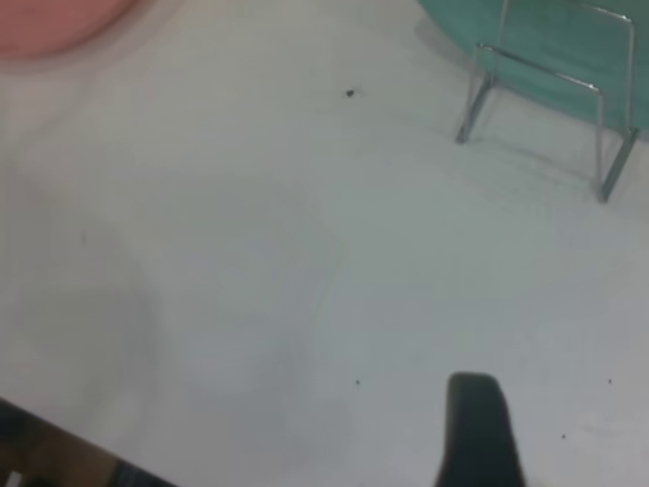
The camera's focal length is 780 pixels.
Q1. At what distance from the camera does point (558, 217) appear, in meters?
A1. Approximately 0.418m

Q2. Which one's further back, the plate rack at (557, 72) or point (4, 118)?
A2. Point (4, 118)

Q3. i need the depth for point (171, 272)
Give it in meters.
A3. Approximately 0.457m

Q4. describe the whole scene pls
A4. A mostly bare white tabletop with a few dark specks on it, seen from above. A wire rack stands by a teal rounded object at the top right, and part of a pinkish-red round object shows at the top left. A blurry dark gripper finger pokes in at the bottom, and the table edge cuts across the bottom left corner.

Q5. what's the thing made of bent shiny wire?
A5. It looks like a small metal wire rack or stand, the kind used to hold plates.

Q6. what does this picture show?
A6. It shows a white table from a gripper camera, with a metal wire rack next to a teal rounded item and a pinkish-red round item in the opposite corner.

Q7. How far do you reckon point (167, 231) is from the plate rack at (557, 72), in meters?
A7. Approximately 0.240m

